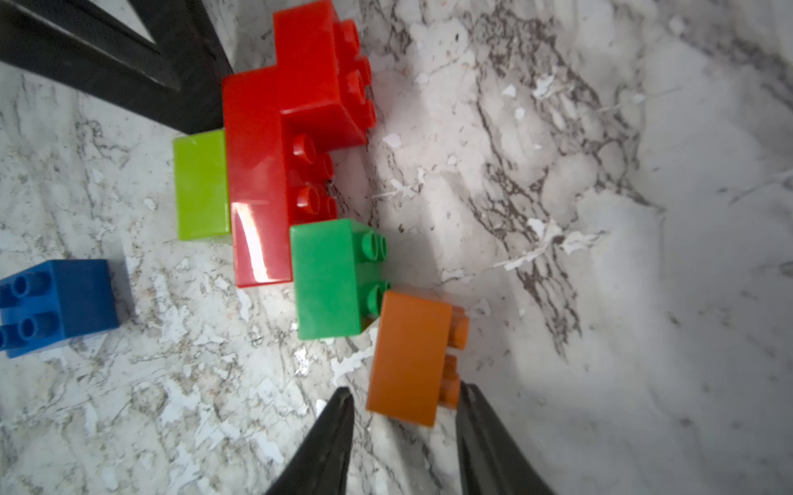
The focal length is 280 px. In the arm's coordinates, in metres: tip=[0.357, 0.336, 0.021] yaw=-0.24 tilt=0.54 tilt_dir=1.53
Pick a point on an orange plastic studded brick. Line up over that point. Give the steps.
Orange plastic studded brick: at (408, 356)
Going straight down, the gripper lands at: (403, 388)
Gap right in the picture ≈ 0.004 m
Gap up in the picture ≈ 0.022 m
Picture right, in the arm's axes = (cos(yaw), sin(yaw)) = (cos(-0.24), sin(-0.24)) = (0.971, -0.238)
Picture up, in the arm's axes = (-sin(yaw), cos(yaw)) = (0.238, 0.971)
Move = gap right * picture right + gap up * picture up = 0.004 * (0.971, -0.238) + 0.022 * (0.238, 0.971) = (0.009, 0.020) m
Target = tip + move = (0.357, 0.336) + (0.009, 0.020) = (0.366, 0.356) m
Length of the move = sqrt(0.009^2 + 0.020^2) = 0.022 m
Already lined up (within 0.02 m)? 0.022 >= 0.02, so no
